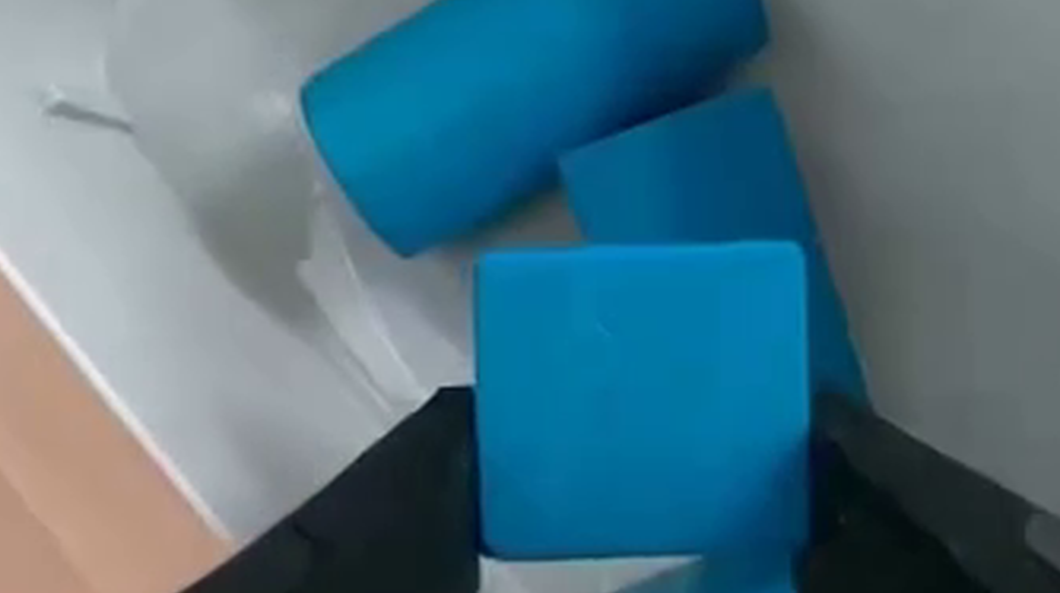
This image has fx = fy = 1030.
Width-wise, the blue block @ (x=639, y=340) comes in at 3 centimeters.
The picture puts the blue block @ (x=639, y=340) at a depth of 9 centimeters.
